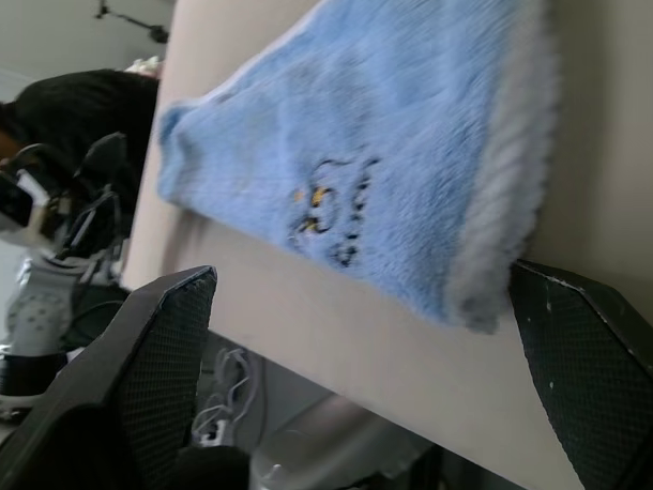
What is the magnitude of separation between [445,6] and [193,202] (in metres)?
0.20

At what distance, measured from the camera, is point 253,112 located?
184 mm

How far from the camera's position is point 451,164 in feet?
0.29

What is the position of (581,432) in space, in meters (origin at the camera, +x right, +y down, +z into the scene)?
(0.043, 0.032, 0.071)

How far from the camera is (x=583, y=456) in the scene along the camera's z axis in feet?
0.23

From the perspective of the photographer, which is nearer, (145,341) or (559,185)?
(145,341)

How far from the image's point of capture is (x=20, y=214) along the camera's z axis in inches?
13.18

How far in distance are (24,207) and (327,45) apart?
320 mm

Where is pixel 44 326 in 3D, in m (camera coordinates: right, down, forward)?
(-0.282, 0.082, 0.416)

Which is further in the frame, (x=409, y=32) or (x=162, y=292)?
(x=409, y=32)

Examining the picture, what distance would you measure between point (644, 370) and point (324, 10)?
0.13 m

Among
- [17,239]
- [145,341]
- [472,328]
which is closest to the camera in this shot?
[145,341]

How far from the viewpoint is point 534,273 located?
80 millimetres

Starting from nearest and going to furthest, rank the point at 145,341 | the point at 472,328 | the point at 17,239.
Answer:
the point at 145,341, the point at 472,328, the point at 17,239

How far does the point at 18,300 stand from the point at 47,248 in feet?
0.29

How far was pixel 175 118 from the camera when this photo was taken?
0.899 ft

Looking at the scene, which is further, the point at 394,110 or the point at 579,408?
the point at 394,110

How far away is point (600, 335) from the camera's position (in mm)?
65

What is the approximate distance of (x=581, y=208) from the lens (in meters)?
0.09

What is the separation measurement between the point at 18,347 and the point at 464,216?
475mm

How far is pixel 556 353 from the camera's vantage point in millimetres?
76

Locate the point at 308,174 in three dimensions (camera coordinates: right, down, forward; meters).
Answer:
(-0.006, -0.024, 0.142)

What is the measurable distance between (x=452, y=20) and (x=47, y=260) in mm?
417
